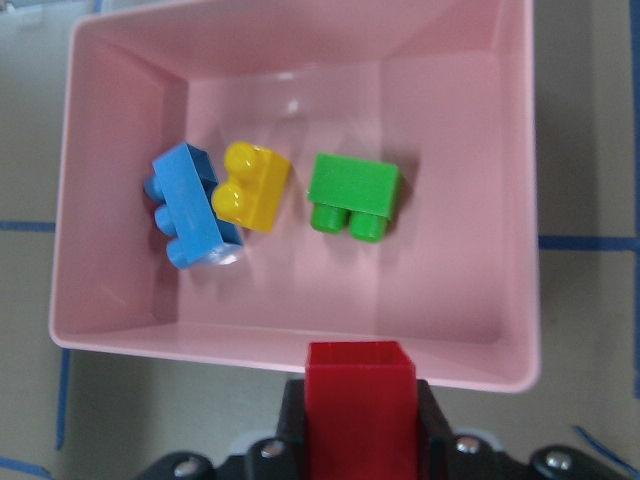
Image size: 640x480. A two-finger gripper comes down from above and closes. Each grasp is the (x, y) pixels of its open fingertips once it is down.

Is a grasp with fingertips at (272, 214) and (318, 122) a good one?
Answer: No

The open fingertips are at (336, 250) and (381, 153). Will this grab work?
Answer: Yes

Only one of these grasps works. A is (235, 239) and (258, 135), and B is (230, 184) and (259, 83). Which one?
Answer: A

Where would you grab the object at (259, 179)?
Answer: [[215, 183], [293, 191]]

